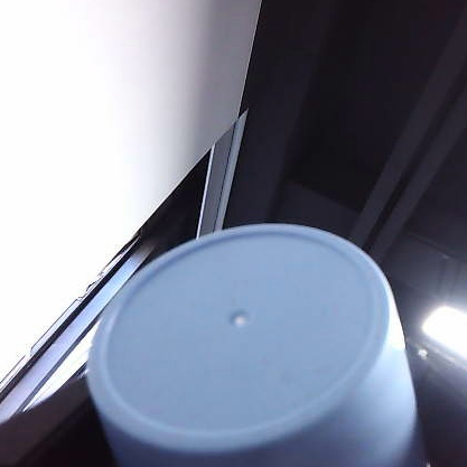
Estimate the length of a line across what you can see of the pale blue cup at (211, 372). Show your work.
Actual span ≈ 5.7 cm
Edges: (87, 372), (409, 372)
Apparent span = 409 - 87 = 322 px
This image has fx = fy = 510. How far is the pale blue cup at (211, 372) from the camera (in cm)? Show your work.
Depth = focal length · actual span / apparent span = 510 · 5.7 / 322 = 9.0 cm
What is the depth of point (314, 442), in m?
0.08
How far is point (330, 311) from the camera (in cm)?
9.1
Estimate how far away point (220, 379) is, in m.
0.08
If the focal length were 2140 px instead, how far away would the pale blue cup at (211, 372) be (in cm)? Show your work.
Depth = focal length · actual span / apparent span = 2140 · 5.7 / 322 = 37.9 cm
